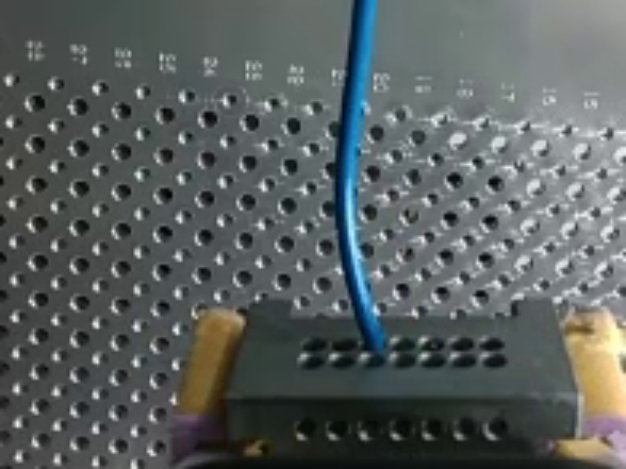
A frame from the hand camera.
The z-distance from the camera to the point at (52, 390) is 511 millimeters.
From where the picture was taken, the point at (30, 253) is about 486 millimeters away.
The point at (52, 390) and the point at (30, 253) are 75 millimeters apart.
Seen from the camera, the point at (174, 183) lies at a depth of 469 millimeters.
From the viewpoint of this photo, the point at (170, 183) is 470 millimeters away.
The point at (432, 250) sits 472 millimeters from the camera.
